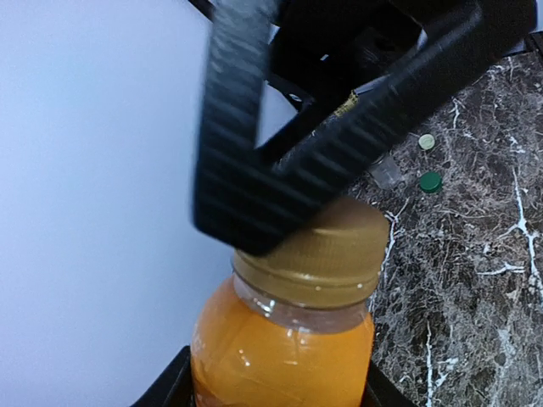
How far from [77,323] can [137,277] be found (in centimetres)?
16.4

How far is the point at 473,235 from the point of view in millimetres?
351

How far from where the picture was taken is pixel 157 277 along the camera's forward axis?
59.0 cm

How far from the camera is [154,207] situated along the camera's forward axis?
602 mm

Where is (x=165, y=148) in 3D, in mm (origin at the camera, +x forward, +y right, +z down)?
(627, -226, -126)

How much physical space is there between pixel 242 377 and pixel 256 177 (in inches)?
1.89

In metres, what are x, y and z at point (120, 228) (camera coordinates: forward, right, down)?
(0.546, -0.296, 0.049)

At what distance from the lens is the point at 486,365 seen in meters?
0.247

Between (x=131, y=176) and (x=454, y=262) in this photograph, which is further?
(x=131, y=176)

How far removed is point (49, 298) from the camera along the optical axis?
1.416 feet

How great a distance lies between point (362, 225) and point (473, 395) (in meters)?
0.372

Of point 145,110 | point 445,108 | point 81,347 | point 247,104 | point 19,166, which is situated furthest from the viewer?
point 145,110

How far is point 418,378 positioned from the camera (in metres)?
0.300

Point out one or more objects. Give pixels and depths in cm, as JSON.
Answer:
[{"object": "squat orange juice bottle", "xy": [279, 355], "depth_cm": 6.1}]

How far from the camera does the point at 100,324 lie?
49.3cm

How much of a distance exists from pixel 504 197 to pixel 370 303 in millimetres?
269

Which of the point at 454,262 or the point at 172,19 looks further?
the point at 172,19

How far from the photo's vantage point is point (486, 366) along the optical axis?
24.6 centimetres
